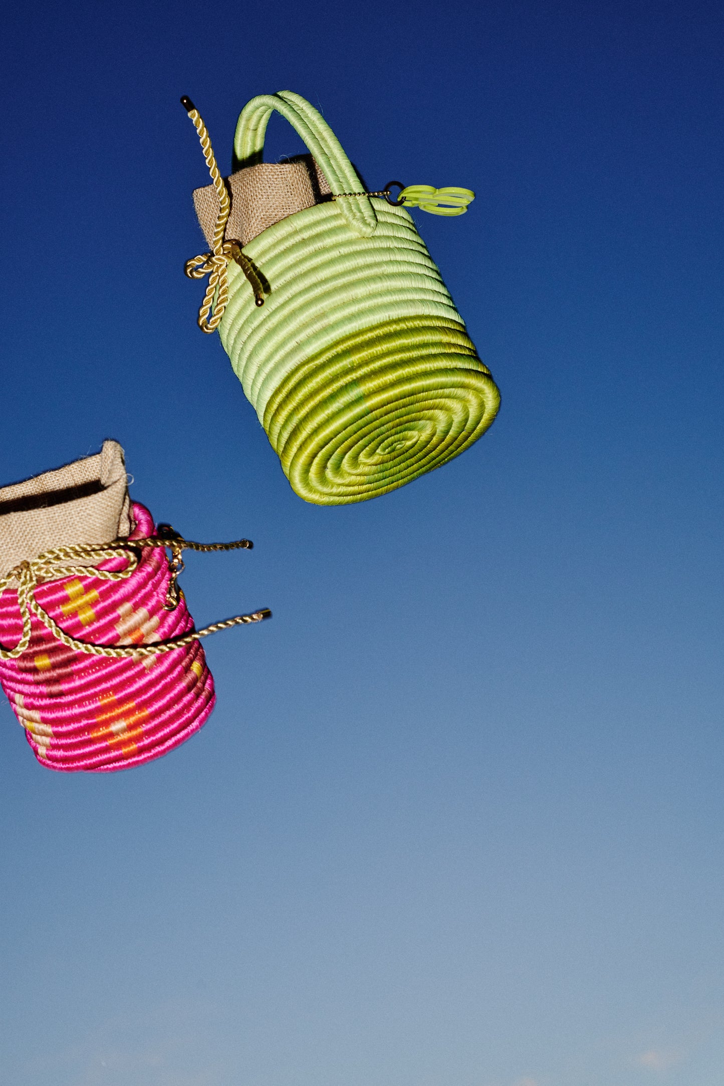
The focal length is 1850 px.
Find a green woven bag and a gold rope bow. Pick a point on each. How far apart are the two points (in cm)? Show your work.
Green woven bag: at (341, 326), depth ≈ 120.4 cm
Gold rope bow: at (218, 243), depth ≈ 124.0 cm
Offset across the image ≈ 10.2 cm
Depth offset = 124.0 − 120.4 = 3.6 cm
Total distance = √(offset across the image² + depth offset²) = √(10.2² + 3.6²) = 10.8 cm
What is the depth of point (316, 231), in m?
1.22
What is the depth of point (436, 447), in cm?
131.2
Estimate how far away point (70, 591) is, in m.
1.20
